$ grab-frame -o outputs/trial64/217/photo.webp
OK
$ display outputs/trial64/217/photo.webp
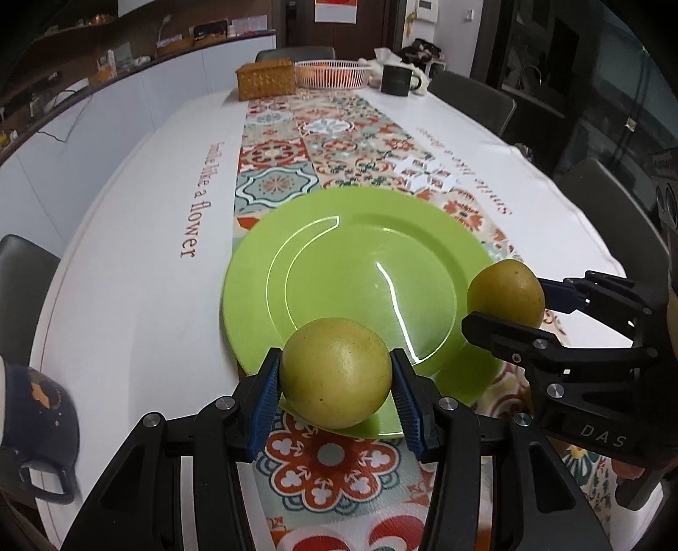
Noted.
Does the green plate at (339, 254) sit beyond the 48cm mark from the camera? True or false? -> false
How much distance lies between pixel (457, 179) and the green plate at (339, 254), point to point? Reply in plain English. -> Measured point to point, pixel (457, 179) and the green plate at (339, 254) are 23.1cm apart.
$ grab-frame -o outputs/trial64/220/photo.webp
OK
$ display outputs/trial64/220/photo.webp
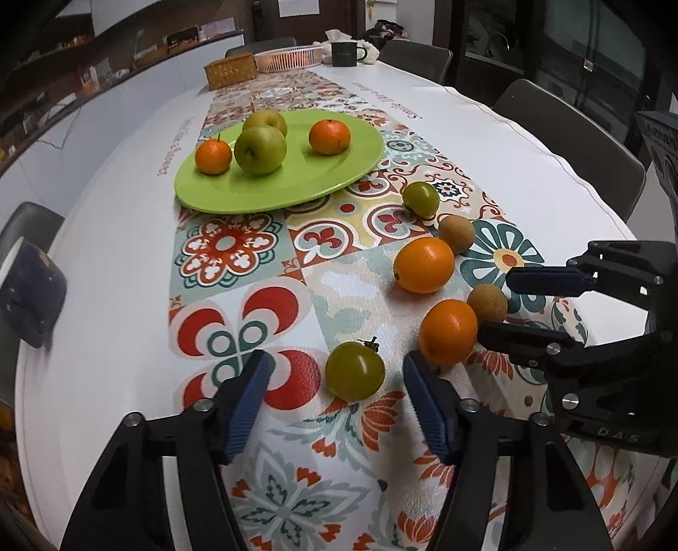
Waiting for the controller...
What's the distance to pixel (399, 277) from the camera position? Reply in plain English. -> Looking through the camera, pixel (399, 277) is about 14.5cm away.
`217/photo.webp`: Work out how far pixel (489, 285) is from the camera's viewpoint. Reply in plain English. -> The distance from the camera to pixel (489, 285) is 11.7cm.
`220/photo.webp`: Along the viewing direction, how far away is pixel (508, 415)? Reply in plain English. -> The camera sees pixel (508, 415) at a depth of 11.1cm.
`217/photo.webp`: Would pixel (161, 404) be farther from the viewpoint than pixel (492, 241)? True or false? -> false
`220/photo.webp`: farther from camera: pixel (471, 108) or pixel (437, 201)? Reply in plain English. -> For pixel (471, 108) versus pixel (437, 201), the deeper object is pixel (471, 108).
